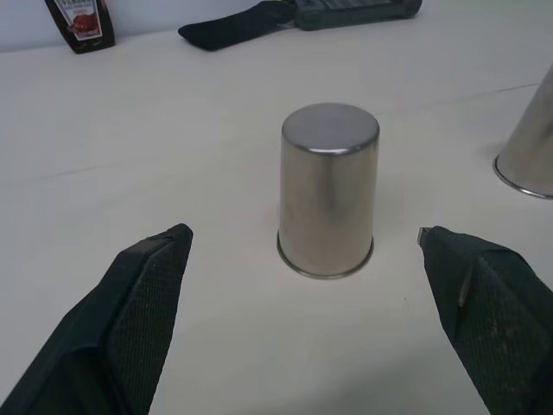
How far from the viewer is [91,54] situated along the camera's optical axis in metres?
0.555

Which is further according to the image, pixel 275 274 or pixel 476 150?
pixel 476 150

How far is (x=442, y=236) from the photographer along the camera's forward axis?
88 millimetres

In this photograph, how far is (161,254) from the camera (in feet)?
0.260

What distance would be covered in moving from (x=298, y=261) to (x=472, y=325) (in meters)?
0.130

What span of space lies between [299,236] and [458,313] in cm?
11.4

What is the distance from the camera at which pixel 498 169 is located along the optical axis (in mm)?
261

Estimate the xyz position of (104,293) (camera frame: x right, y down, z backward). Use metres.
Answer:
(-0.033, 0.016, -0.065)

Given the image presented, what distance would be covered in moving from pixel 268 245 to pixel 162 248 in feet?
0.462

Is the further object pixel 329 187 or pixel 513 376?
pixel 329 187

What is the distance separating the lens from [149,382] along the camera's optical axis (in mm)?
70

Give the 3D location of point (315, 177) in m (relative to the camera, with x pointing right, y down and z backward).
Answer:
(0.017, -0.014, -0.158)

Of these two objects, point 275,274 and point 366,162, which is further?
point 275,274

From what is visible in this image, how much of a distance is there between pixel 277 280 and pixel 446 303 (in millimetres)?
125

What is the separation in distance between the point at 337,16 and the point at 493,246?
551mm

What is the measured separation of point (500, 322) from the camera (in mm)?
65

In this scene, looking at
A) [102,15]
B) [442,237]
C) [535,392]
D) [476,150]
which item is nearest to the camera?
[535,392]

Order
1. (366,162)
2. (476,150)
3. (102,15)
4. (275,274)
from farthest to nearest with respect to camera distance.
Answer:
(102,15), (476,150), (275,274), (366,162)

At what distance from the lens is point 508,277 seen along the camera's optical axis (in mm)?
67

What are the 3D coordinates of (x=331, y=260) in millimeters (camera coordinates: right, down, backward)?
(30, 30, -193)

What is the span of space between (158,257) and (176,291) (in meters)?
0.016

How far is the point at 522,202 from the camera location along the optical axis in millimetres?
235

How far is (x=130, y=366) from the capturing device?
0.206 ft
